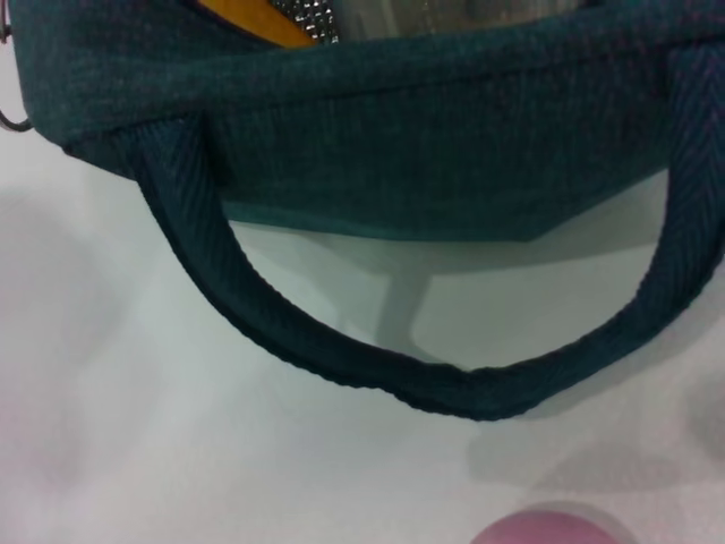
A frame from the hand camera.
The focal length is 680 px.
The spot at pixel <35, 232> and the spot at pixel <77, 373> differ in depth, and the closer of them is the spot at pixel <77, 373>.
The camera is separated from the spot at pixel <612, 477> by 9.3 inches.
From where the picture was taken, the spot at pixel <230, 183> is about 6.4 inches away.
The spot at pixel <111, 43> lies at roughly 5.9 inches from the camera.
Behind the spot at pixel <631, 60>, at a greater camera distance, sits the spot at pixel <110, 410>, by 6.2 inches.
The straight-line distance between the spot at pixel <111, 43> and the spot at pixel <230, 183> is 1.5 inches.
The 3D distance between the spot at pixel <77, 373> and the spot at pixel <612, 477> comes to 9.0 inches.
